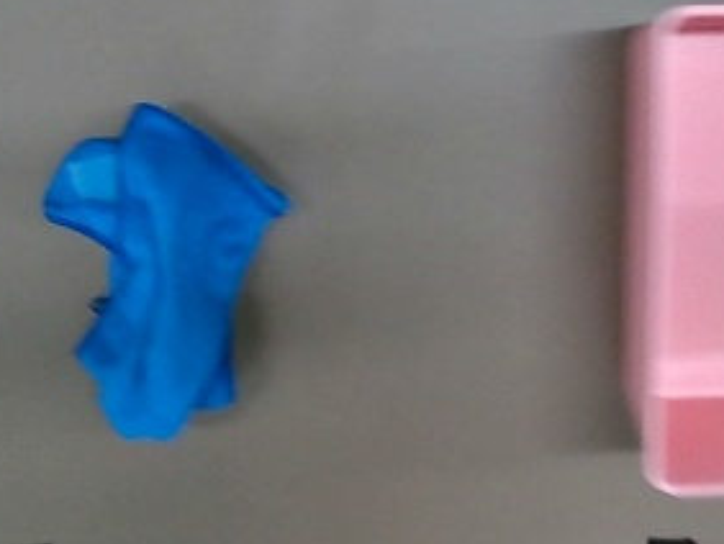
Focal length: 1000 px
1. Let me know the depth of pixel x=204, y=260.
roughly 56.8 centimeters
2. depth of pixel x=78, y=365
roughly 61.3 centimeters
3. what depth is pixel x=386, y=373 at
roughly 60.1 centimeters
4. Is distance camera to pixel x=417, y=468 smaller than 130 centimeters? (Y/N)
Y
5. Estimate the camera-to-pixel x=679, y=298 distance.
roughly 57.1 centimeters
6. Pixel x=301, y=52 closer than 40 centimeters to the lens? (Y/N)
N
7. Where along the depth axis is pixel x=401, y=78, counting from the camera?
roughly 55.2 centimeters
